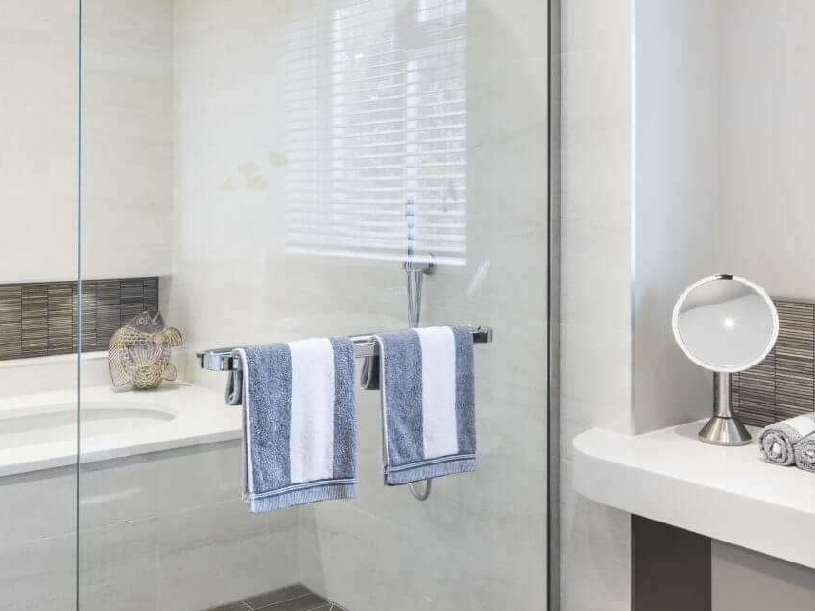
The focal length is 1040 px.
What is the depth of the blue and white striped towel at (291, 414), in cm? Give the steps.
Endpoints: (298, 340), (298, 505)
True size ≈ 34.8 cm
Size in the image = 505 - 340 = 165 px
Distance from the camera = focal length · true size / size in the image = 1040 · 34.8 / 165 = 219.3 cm
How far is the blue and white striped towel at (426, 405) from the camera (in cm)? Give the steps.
Endpoints: (423, 328), (429, 479)
True size ≈ 35.4 cm
Size in the image = √((429 - 423)² + (479 - 328)²) = 151 px
Distance from the camera = focal length · true size / size in the image = 1040 · 35.4 / 151 = 243.8 cm
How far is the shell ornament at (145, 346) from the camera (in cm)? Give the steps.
Endpoints: (145, 312), (145, 390)
True size ≈ 14.5 cm
Size in the image = 390 - 312 = 78 px
Distance from the camera = focal length · true size / size in the image = 1040 · 14.5 / 78 = 193.3 cm
